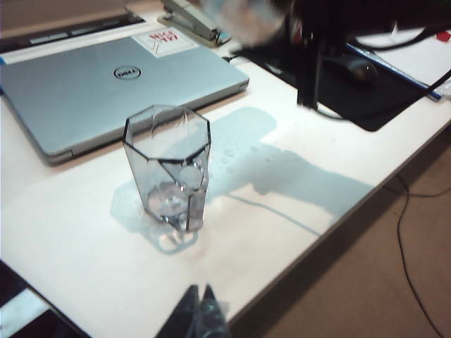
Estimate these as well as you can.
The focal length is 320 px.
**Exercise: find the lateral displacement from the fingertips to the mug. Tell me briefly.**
Probably 4.3 cm left.

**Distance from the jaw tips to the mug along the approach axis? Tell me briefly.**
16.7 cm more.

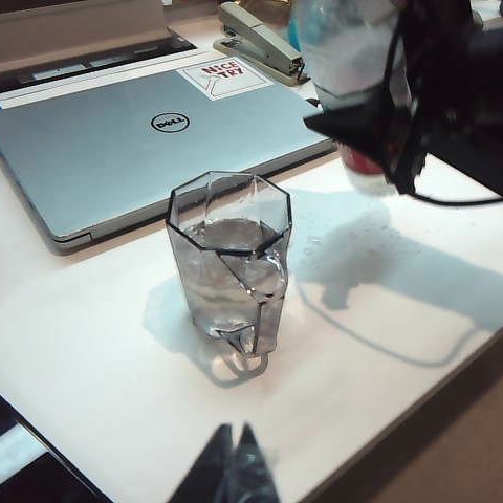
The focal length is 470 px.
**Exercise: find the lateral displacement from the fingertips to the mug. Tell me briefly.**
Probably 2.0 cm left.

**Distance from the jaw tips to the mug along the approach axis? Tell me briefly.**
16.8 cm more.

